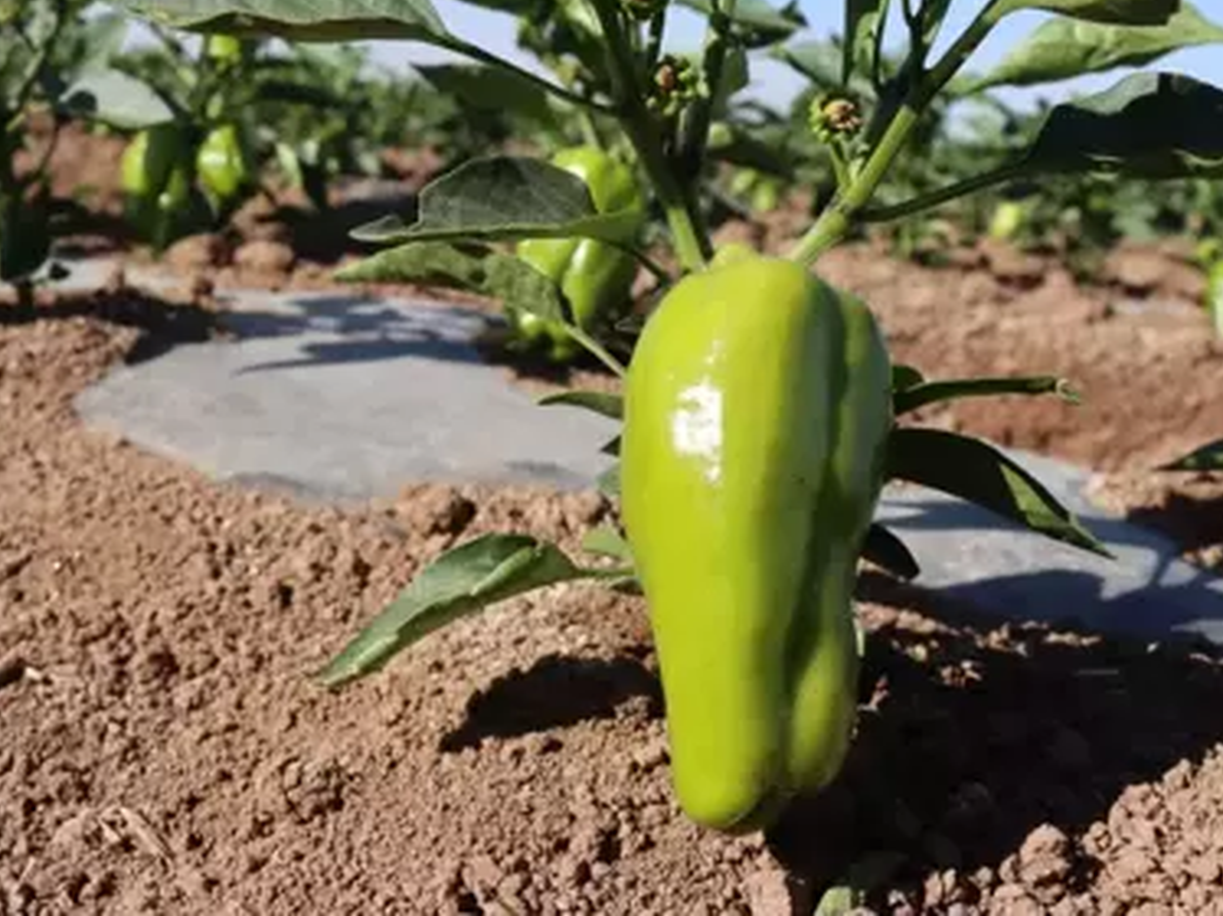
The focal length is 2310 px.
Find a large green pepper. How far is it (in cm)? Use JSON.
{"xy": [753, 521], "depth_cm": 53.7}
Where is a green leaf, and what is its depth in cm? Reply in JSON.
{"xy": [305, 1], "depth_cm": 59.4}
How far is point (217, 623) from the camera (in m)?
0.74
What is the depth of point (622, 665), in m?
0.67
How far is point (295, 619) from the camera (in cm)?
73.4
